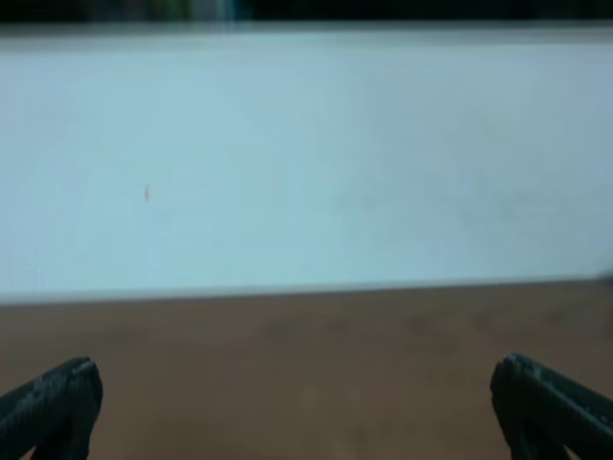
(1) Can you tell me whether the spot at pixel (60, 76) or the spot at pixel (187, 401) is closer to the camera?
Solution: the spot at pixel (187, 401)
(2) Can you measure the spot at pixel (41, 53) to the spot at pixel (277, 373)? A rough figure will do.
Solution: 49 cm
(3) Give an estimate of the distance between the spot at pixel (249, 160) and the spot at pixel (395, 111). A rough figure will do.
Solution: 21 cm
(4) How far is the spot at pixel (187, 401) from the spot at pixel (460, 107)? A rough figure will do.
Solution: 51 cm
(5) From the camera, how far is the spot at pixel (395, 111)? A rough figure will do.
Solution: 57 cm
